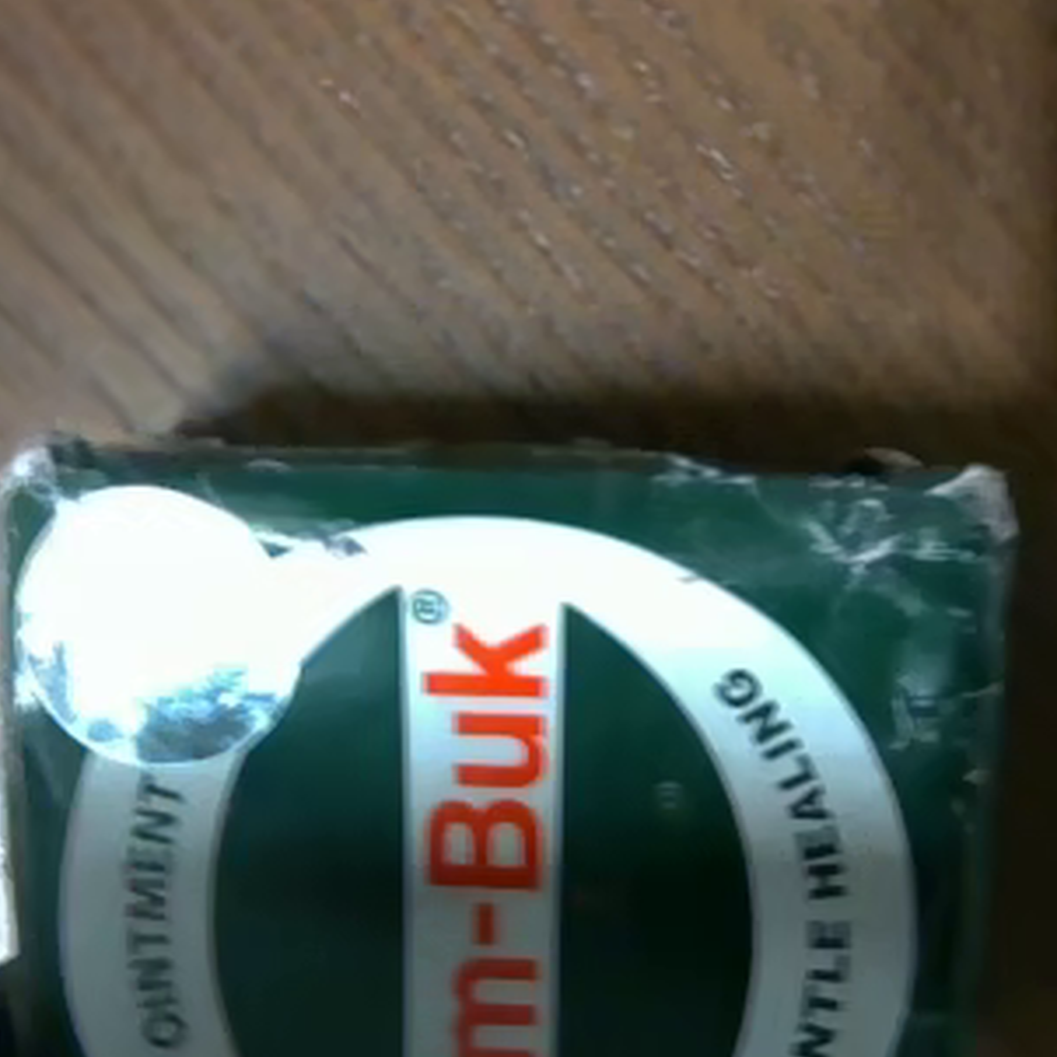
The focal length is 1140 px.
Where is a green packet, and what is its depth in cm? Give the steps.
Pixel: (505, 733)
Endpoints: (10, 832), (983, 846)
Apparent span = √((983 - 10)² + (846 - 832)²) = 973 px
Real span ≈ 6.1 cm
Distance = focal length × real span / apparent span = 1140 × 6.1 / 973 = 7.1 cm
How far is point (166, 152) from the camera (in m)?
0.088
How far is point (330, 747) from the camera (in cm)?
7.0
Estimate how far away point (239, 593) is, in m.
0.069
